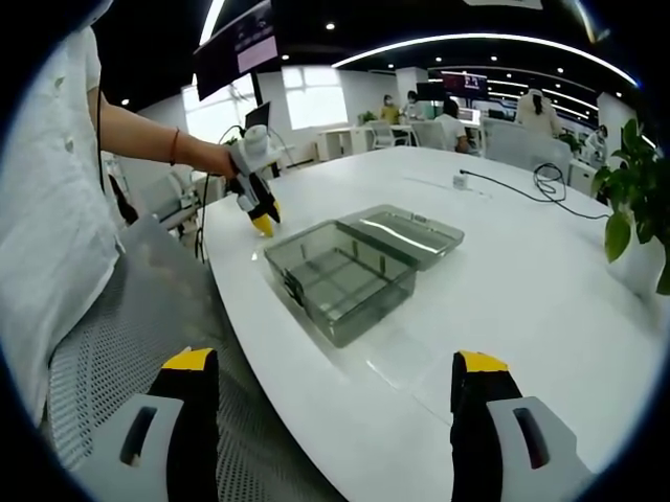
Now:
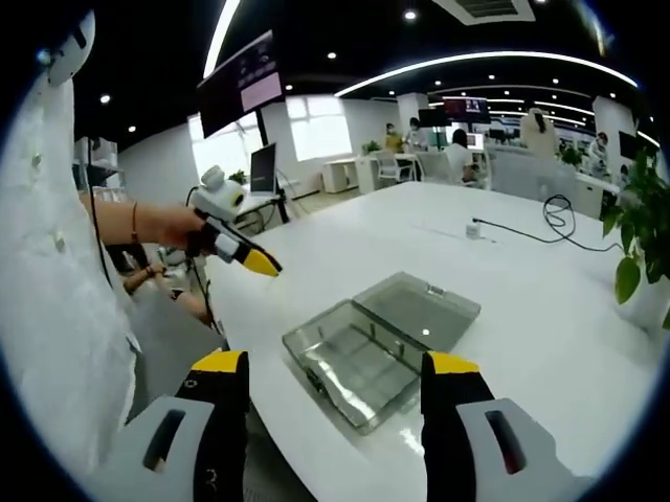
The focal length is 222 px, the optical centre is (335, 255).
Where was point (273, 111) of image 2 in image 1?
[269, 79]
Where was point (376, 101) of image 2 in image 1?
[374, 74]
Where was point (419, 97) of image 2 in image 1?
[418, 72]
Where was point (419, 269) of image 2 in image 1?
[404, 207]
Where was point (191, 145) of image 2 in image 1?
[184, 115]
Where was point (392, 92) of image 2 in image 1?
[391, 65]
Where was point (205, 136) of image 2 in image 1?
[200, 100]
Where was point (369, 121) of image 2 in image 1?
[366, 93]
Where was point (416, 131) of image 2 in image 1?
[413, 104]
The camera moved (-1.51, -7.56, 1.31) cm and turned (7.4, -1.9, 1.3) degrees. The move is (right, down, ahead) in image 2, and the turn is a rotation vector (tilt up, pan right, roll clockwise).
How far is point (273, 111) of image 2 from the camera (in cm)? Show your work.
Same point in image 1: (269, 79)
Lens distortion: too large to triangulate
Depth ≈ 429.9 cm
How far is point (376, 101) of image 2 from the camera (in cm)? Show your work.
Same point in image 1: (374, 74)
Lens distortion: too large to triangulate
Depth ≈ 536.8 cm
